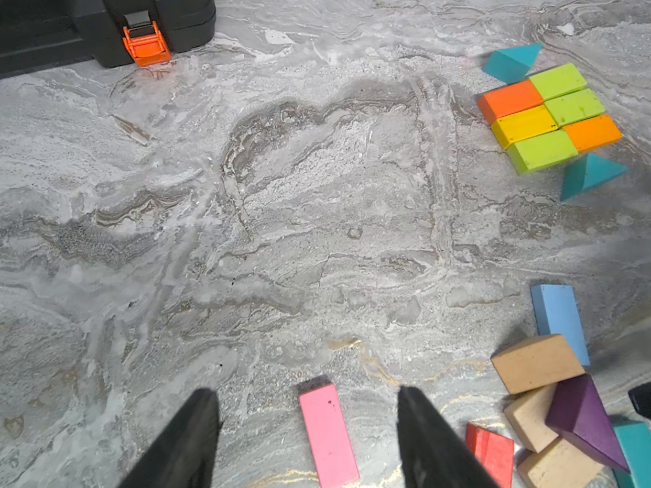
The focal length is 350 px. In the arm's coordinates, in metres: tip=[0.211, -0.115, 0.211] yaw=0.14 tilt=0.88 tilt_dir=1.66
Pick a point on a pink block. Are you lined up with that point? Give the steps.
Pink block: at (322, 408)
Where the gripper would land if lowered vertically: (295, 384)
Offset right in the picture: about 0.020 m
Offset up in the picture: about -0.015 m
Picture right, in the arm's axes = (cos(yaw), sin(yaw)) = (cos(0.14), sin(0.14)) = (0.990, 0.140)
Picture up, in the arm's axes = (-sin(yaw), cos(yaw)) = (-0.140, 0.990)
Move = offset right * picture right + offset up * picture up = 0.020 * (0.990, 0.140) + (-0.015) * (-0.140, 0.990) = (0.022, -0.012) m
Goal = tip + move = (0.211, -0.115) + (0.022, -0.012) = (0.233, -0.127) m
Length of the move = sqrt(0.022^2 + (-0.012)^2) = 0.025 m
Lined up (within 0.02 m)? 0.025 >= 0.02, so no
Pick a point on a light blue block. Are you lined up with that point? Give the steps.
Light blue block: at (556, 310)
Where the gripper would land if lowered vertically: (295, 384)
Offset right in the picture: about 0.219 m
Offset up in the picture: about 0.051 m
Picture right, in the arm's axes = (cos(yaw), sin(yaw)) = (cos(0.14), sin(0.14)) = (0.990, 0.140)
Picture up, in the arm's axes = (-sin(yaw), cos(yaw)) = (-0.140, 0.990)
Move = offset right * picture right + offset up * picture up = 0.219 * (0.990, 0.140) + 0.051 * (-0.140, 0.990) = (0.210, 0.081) m
Goal = tip + move = (0.211, -0.115) + (0.210, 0.081) = (0.421, -0.034) m
Length of the move = sqrt(0.210^2 + 0.081^2) = 0.225 m
Lined up (within 0.02 m)? 0.225 >= 0.02, so no
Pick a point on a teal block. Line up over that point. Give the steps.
Teal block: at (591, 170)
Where the gripper would land if lowered vertically: (295, 384)
Offset right in the picture: about 0.275 m
Offset up in the picture: about 0.168 m
Picture right, in the arm's axes = (cos(yaw), sin(yaw)) = (cos(0.14), sin(0.14)) = (0.990, 0.140)
Picture up, in the arm's axes = (-sin(yaw), cos(yaw)) = (-0.140, 0.990)
Move = offset right * picture right + offset up * picture up = 0.275 * (0.990, 0.140) + 0.168 * (-0.140, 0.990) = (0.249, 0.205) m
Goal = tip + move = (0.211, -0.115) + (0.249, 0.205) = (0.460, 0.090) m
Length of the move = sqrt(0.249^2 + 0.205^2) = 0.323 m
Lined up already (within 0.02 m)? 0.323 >= 0.02, so no
